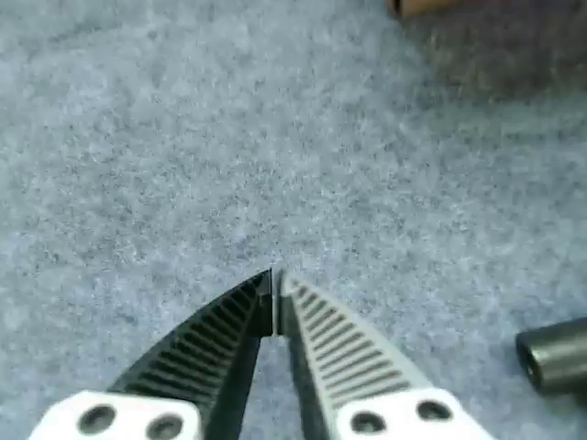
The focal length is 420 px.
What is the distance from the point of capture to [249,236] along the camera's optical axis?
13.6 cm

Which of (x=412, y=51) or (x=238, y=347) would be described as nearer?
(x=238, y=347)

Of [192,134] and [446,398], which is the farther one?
[192,134]

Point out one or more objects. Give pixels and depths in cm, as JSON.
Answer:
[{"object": "grey carpet", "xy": [183, 137], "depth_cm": 14.3}]

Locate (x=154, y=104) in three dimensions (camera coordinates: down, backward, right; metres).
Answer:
(-0.039, -0.146, -0.046)

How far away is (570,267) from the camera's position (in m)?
0.120

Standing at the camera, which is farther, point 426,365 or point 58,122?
point 58,122

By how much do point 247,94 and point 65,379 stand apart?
0.383ft

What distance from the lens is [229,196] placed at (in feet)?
0.453

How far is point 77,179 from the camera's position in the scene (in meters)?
0.151

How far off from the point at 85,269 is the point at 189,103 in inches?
2.70

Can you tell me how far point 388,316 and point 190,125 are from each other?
0.090m

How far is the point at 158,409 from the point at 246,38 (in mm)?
116

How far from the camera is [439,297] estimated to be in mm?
125

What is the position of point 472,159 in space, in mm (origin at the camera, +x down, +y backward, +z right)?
(-17, -126, 56)

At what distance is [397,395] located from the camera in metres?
0.074

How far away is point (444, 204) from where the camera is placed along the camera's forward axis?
0.127 m

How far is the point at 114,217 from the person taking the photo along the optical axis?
5.76 inches
